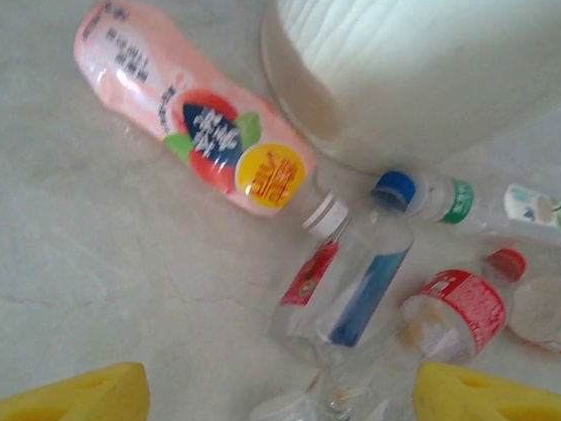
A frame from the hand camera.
Query: To move the pink bottle near (144, 71) onto the spot of the blue-capped bottle near (331, 298) by the shortest path, which way does it go in the image, right or left?
Result: right
Query: After turning the picture upside down, would the pink bottle near (144, 71) end up nearer the bottom edge than the blue-capped bottle near (331, 298)?
Result: yes
Query: When the pink bottle near (144, 71) is spotted after the blue-capped bottle near (331, 298) during a straight side-to-side glance across the photo, toward which side, right or left, is the glance moving?
Result: left
